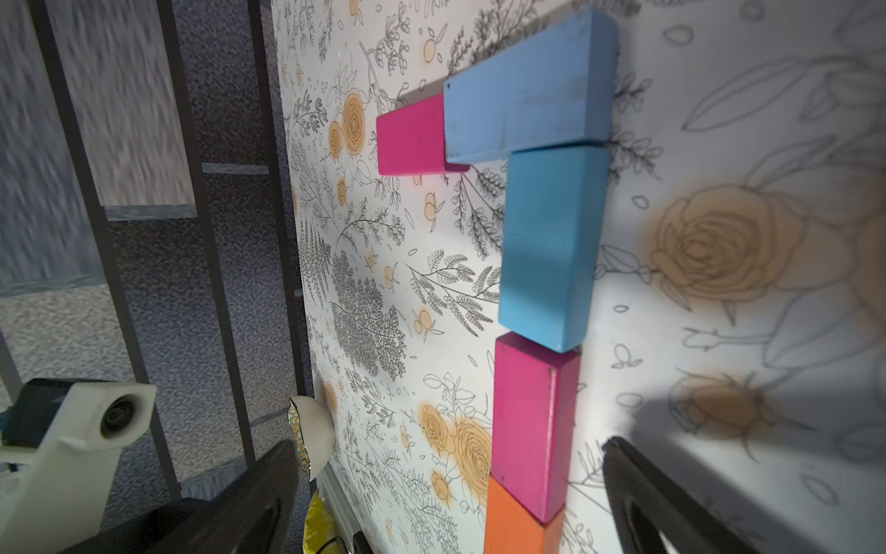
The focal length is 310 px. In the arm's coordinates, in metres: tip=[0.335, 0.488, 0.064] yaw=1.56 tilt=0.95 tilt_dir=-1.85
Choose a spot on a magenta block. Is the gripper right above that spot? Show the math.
Magenta block: pixel (533, 423)
Spot straight below the gripper: (526, 410)
Error right in the image ≈ 0.003 m
Error up in the image ≈ -0.003 m
Image right, in the arm's axes = (cos(yaw), sin(yaw)) = (cos(1.56), sin(1.56)) = (0.011, 1.000)
Image up, in the arm's axes = (-sin(yaw), cos(yaw)) = (-1.000, 0.011)
Move = error right × image right + error up × image up = 0.003 × (0.011, 1.000) + (-0.003) × (-1.000, 0.011) = (0.003, 0.003) m
New position = tip + move = (0.335, 0.488) + (0.003, 0.003) = (0.338, 0.491) m
Length of the move = √(0.003² + 0.003²) = 0.004 m
Lined up (within 0.02 m)? 0.004 < 0.02, so yes
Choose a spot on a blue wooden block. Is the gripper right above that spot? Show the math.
Blue wooden block: pixel (528, 111)
Spot straight below the gripper: (526, 410)
Error right in the image ≈ -0.006 m
Error up in the image ≈ 0.096 m
Image right, in the arm's axes = (cos(yaw), sin(yaw)) = (cos(1.56), sin(1.56)) = (0.011, 1.000)
Image up, in the arm's axes = (-sin(yaw), cos(yaw)) = (-1.000, 0.011)
Move = error right × image right + error up × image up = -0.006 × (0.011, 1.000) + 0.096 × (-1.000, 0.011) = (-0.096, -0.005) m
New position = tip + move = (0.335, 0.488) + (-0.096, -0.005) = (0.239, 0.483) m
Length of the move = √((-0.096)² + (-0.005)²) = 0.096 m
Lined up (within 0.02 m)? 0.096 ≥ 0.02, so no
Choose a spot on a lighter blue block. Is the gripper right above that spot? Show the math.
Lighter blue block: pixel (549, 249)
Spot straight below the gripper: (526, 410)
Error right in the image ≈ 0.004 m
Error up in the image ≈ 0.057 m
Image right, in the arm's axes = (cos(yaw), sin(yaw)) = (cos(1.56), sin(1.56)) = (0.011, 1.000)
Image up, in the arm's axes = (-sin(yaw), cos(yaw)) = (-1.000, 0.011)
Move = error right × image right + error up × image up = 0.004 × (0.011, 1.000) + 0.057 × (-1.000, 0.011) = (-0.057, 0.005) m
New position = tip + move = (0.335, 0.488) + (-0.057, 0.005) = (0.278, 0.493) m
Length of the move = √((-0.057)² + 0.005²) = 0.057 m
Lined up (within 0.02 m)? 0.057 ≥ 0.02, so no
